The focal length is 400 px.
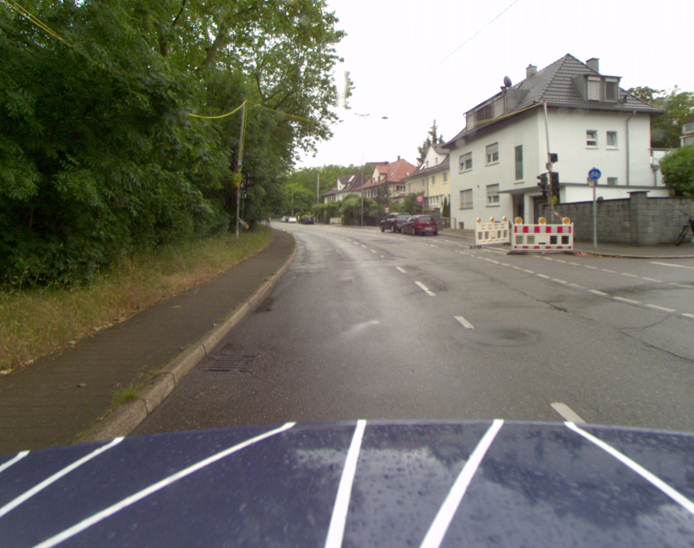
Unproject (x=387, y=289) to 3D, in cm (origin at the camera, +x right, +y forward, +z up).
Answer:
(90, 904, -32)

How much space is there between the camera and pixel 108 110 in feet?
18.6

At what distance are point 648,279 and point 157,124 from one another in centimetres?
1069

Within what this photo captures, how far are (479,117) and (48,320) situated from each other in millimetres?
30430

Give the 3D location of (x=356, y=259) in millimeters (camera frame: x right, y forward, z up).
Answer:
(384, 14854, 560)

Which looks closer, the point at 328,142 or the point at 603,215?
the point at 603,215

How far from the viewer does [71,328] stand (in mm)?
5029

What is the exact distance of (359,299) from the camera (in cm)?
813

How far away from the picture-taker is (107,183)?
5.59m

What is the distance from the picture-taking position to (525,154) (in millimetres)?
23929

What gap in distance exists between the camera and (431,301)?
7.79 m

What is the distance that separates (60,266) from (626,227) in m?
16.8

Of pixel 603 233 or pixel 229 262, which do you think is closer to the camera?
pixel 229 262

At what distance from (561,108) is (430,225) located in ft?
35.4

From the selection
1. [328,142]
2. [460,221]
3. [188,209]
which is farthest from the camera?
[460,221]

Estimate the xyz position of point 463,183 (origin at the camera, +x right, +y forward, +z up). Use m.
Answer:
(9.70, 32.54, 7.52)

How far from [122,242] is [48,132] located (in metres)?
3.41

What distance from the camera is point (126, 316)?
640 centimetres

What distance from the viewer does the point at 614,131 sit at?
2337cm

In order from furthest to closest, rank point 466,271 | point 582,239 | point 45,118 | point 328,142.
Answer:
1. point 328,142
2. point 582,239
3. point 466,271
4. point 45,118

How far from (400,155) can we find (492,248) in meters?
61.5

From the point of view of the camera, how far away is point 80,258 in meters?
7.86

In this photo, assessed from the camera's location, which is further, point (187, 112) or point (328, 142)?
point (328, 142)
